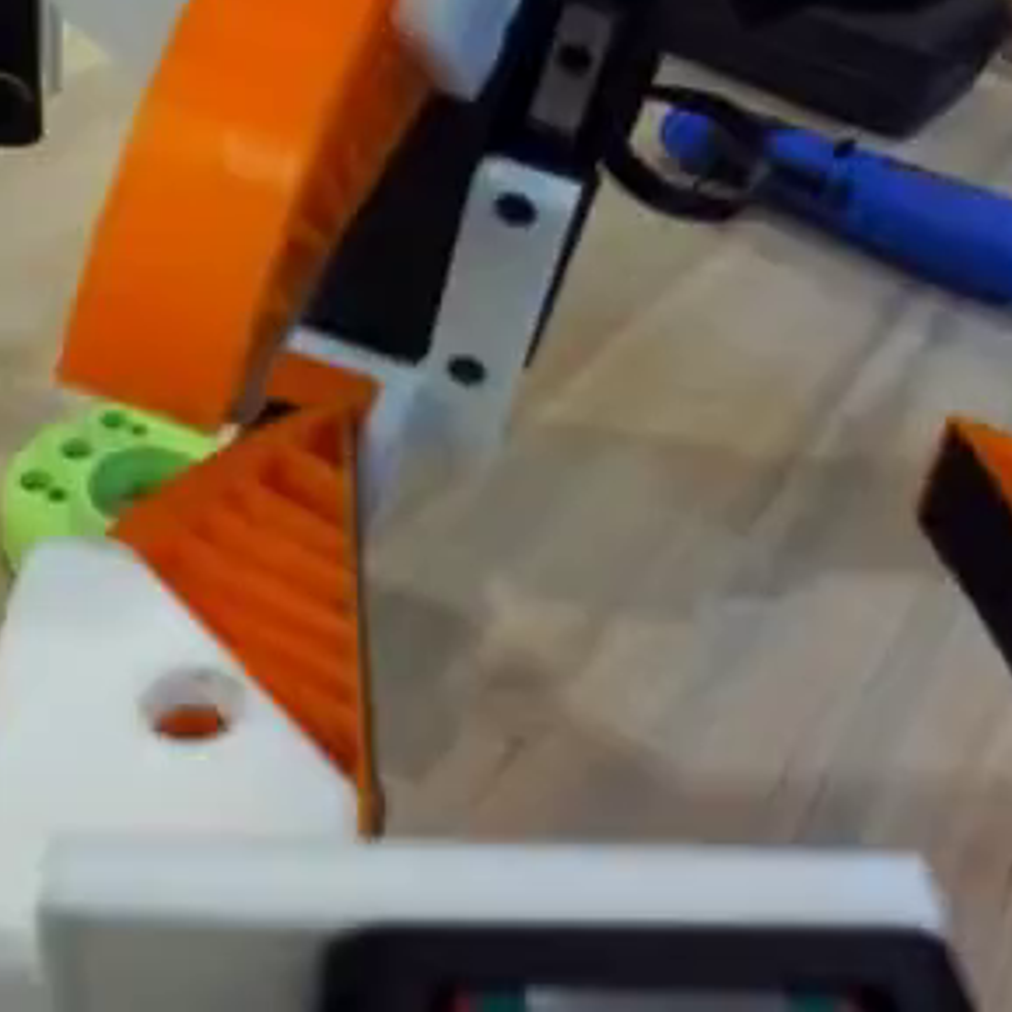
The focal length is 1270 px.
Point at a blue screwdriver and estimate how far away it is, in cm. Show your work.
Location: (954, 229)
Endpoints: (877, 253), (907, 167)
Size in pixels = sqrt((907 - 877)^2 + (253 - 167)^2) = 91 px
Physical size: about 4.3 cm
Depth = focal length * physical size / size in pixels = 1270 * 4.3 / 91 = 60.0 cm
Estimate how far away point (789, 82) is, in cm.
76.8
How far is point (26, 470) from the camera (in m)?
0.388
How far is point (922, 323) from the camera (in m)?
0.578
